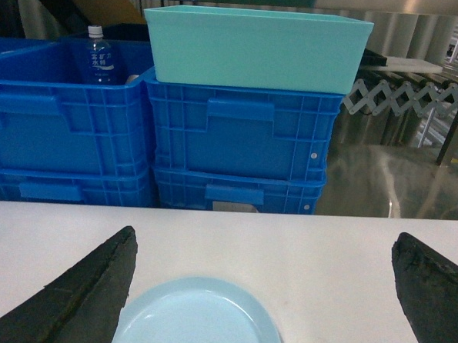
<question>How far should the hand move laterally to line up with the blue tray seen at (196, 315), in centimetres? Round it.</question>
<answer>6 centimetres to the left</answer>
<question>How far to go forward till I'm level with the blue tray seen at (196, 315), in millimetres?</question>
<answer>approximately 144 millimetres</answer>
